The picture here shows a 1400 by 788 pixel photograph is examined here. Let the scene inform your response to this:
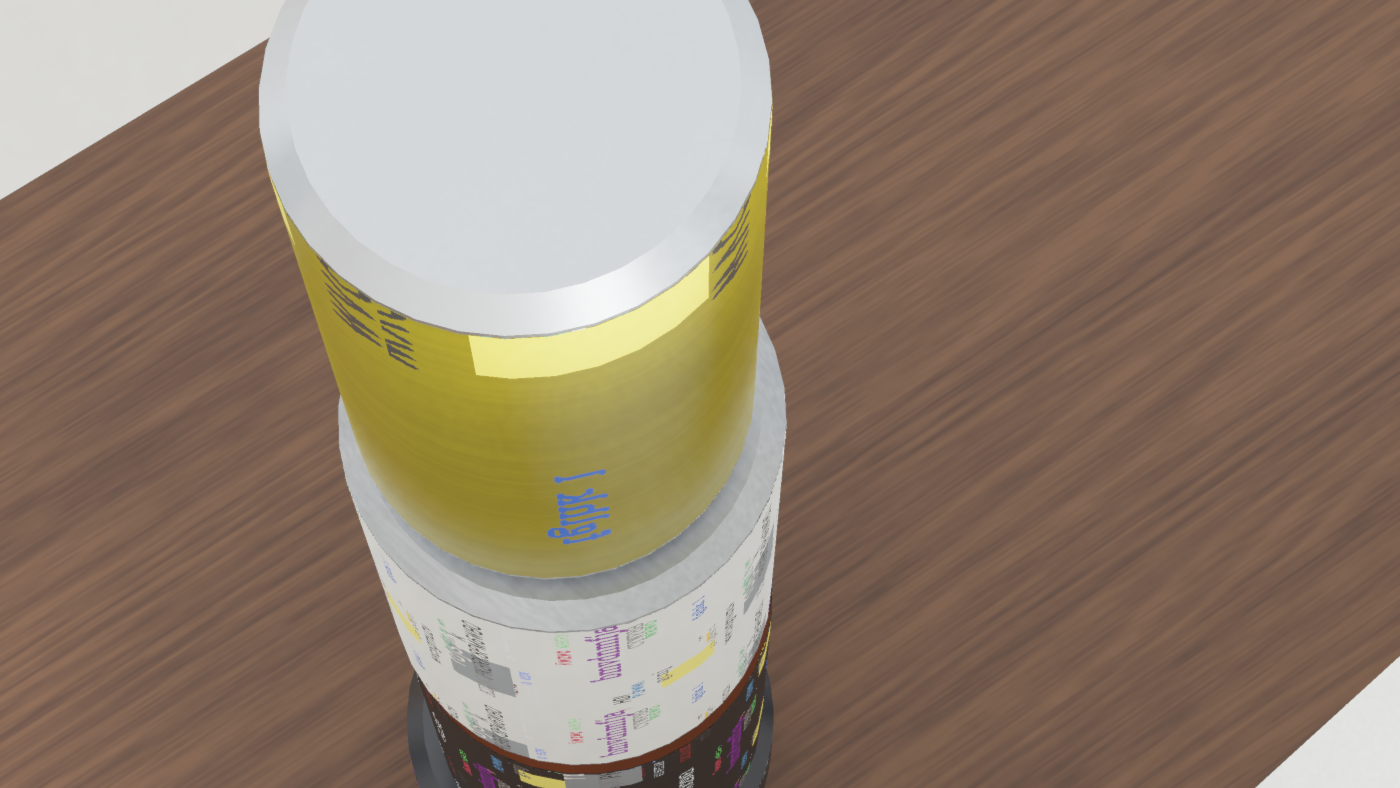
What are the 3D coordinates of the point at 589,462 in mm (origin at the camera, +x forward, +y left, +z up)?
(446, 16, -10)

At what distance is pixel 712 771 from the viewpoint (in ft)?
2.151

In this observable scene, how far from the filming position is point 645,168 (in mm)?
396

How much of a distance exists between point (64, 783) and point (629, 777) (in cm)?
19.4

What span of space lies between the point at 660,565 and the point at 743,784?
0.728 ft

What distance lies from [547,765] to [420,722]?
0.117 meters

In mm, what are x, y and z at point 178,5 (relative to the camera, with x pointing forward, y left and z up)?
(1801, 299, 223)

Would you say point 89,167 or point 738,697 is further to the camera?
point 89,167

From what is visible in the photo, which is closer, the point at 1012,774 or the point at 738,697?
the point at 738,697

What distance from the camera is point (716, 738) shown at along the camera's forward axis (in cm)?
62.9

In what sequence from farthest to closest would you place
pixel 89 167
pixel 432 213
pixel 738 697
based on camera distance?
pixel 89 167, pixel 738 697, pixel 432 213

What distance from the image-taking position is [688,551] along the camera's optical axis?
50.6 centimetres

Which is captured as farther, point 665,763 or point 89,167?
point 89,167

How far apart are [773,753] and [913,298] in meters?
0.122

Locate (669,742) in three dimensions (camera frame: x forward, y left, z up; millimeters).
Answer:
(603, 6, -67)

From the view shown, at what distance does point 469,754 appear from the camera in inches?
25.00

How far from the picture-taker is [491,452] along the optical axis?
0.439 m

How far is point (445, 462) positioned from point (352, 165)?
2.65 inches

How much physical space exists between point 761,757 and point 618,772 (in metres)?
0.114

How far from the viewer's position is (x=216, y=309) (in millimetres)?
791

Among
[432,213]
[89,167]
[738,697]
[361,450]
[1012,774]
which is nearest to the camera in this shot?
[432,213]

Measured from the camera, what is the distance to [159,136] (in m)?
0.807

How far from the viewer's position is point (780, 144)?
807 mm
